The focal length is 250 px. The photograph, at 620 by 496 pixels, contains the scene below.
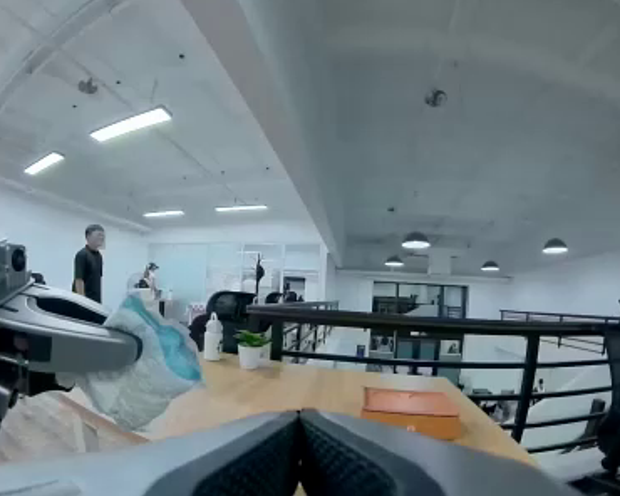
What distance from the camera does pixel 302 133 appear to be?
1.87 meters

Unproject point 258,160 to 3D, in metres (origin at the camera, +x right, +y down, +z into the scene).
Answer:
(-0.996, -1.760, 4.920)

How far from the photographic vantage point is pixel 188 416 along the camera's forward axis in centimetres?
54.4

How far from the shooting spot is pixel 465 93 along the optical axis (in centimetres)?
272.5

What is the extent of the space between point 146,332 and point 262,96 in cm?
157.3

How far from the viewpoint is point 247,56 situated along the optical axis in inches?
43.55

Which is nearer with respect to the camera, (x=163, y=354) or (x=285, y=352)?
(x=163, y=354)

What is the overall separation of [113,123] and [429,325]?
11.886 feet

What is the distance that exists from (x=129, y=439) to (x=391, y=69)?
11.808 ft

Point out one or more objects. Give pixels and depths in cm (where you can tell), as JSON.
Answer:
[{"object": "box", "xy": [413, 413], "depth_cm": 51.2}, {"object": "wad", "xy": [136, 362], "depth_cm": 14.3}, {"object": "black railing", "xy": [520, 359]}]

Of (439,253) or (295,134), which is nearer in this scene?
(295,134)

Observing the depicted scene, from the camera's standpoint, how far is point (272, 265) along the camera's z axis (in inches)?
239.70

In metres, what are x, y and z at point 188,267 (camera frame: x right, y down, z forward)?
(-3.203, 0.453, 6.261)

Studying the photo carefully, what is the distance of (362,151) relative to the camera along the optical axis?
4.33 metres

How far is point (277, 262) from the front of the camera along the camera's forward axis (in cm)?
610.7

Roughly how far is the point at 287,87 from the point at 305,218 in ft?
15.72

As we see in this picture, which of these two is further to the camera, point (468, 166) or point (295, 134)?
point (468, 166)

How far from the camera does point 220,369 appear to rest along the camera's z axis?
959mm
